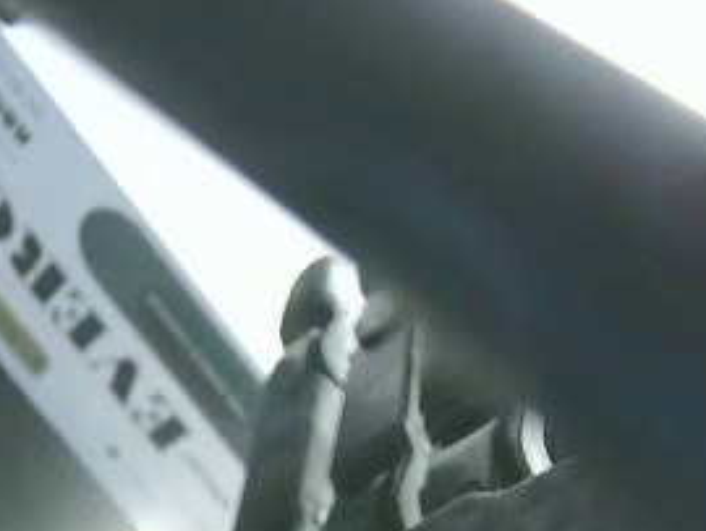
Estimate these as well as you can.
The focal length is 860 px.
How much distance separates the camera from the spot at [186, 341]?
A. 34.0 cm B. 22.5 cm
B
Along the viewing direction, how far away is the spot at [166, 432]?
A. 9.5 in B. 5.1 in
A
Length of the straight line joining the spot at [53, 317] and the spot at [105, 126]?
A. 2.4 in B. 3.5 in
A
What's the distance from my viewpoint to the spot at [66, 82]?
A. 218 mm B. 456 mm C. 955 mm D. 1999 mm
A
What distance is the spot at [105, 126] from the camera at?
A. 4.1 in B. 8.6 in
B
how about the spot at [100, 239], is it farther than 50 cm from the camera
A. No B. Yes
A
